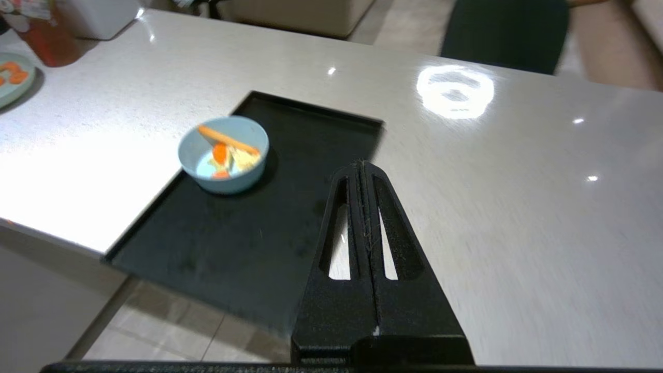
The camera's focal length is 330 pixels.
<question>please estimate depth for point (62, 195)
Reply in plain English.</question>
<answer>The depth of point (62, 195) is 16.7 inches.</answer>
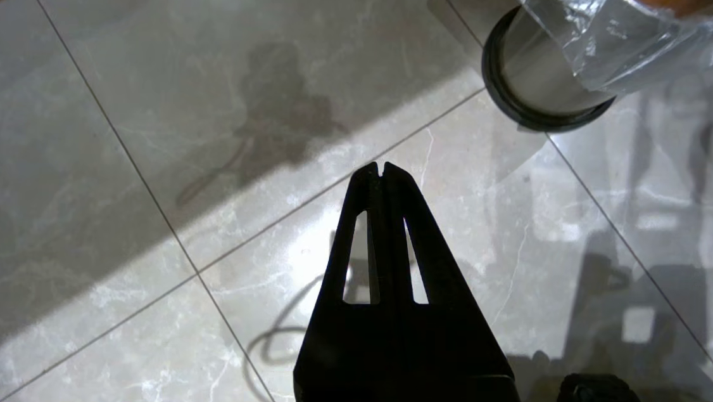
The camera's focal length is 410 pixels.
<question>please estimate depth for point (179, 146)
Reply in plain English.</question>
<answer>The depth of point (179, 146) is 27.2 inches.</answer>
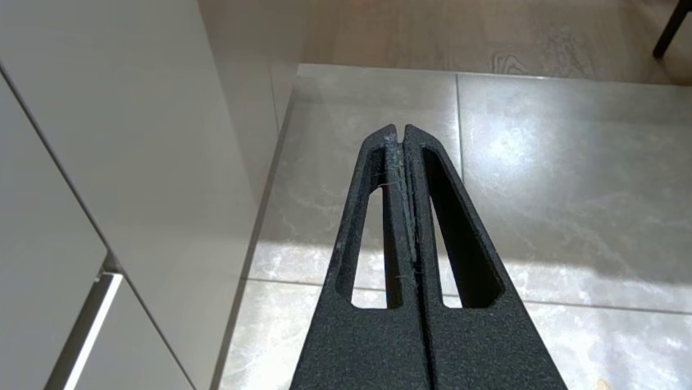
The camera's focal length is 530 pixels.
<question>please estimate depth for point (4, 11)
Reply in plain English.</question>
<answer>The depth of point (4, 11) is 10.6 inches.</answer>
